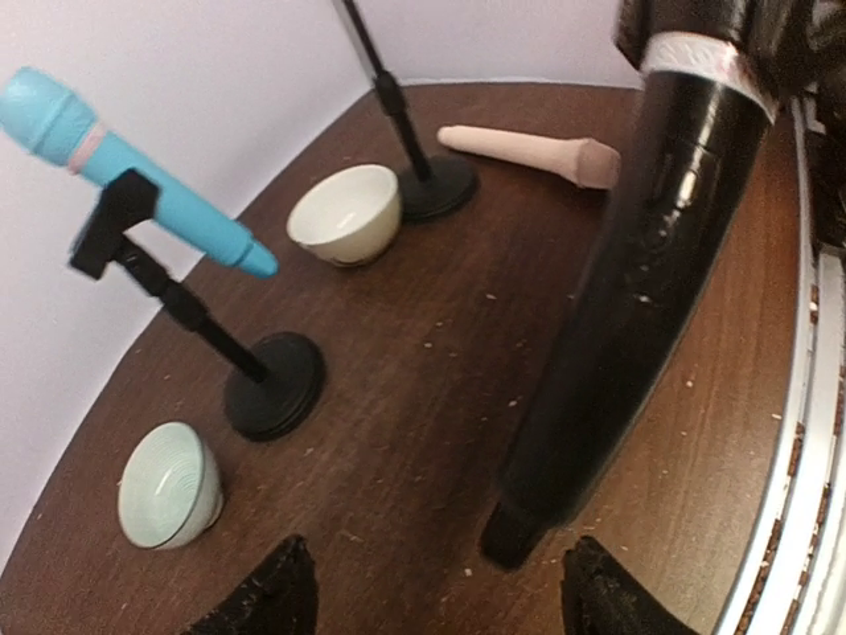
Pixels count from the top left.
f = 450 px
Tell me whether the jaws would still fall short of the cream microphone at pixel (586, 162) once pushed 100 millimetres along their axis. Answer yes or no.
yes
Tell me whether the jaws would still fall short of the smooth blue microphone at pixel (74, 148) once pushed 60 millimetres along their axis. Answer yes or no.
yes
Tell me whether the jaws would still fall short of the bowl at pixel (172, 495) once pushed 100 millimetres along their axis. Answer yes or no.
yes
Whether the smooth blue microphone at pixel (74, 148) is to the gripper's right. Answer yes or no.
no
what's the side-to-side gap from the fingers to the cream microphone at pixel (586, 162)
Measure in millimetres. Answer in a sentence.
In the left-right direction, the cream microphone at pixel (586, 162) is displaced from the claw by 137 millimetres to the right.
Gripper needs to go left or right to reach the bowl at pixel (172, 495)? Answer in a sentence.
The lateral correction needed for the bowl at pixel (172, 495) is to the left.
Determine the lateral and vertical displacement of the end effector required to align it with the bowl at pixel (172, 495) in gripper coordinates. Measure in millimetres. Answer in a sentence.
Aligning the claw with the bowl at pixel (172, 495) in the gripper's frame takes 237 millimetres to the left and 184 millimetres down.
